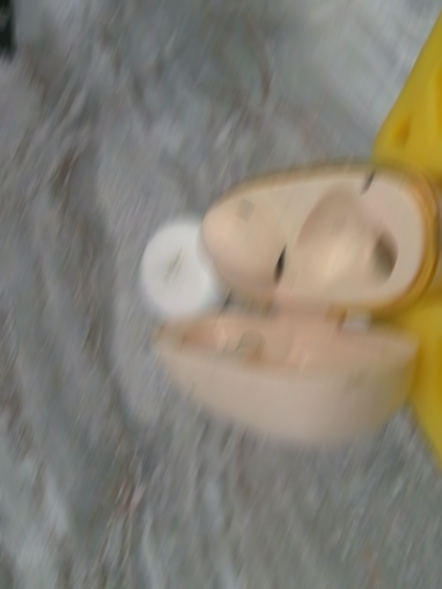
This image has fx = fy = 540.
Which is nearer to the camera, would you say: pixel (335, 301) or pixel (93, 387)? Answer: pixel (335, 301)
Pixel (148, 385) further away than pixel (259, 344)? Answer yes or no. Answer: yes
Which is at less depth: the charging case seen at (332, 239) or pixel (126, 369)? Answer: charging case seen at (332, 239)
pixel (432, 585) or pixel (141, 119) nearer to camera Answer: pixel (432, 585)
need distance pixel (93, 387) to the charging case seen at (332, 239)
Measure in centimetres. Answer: 25.1
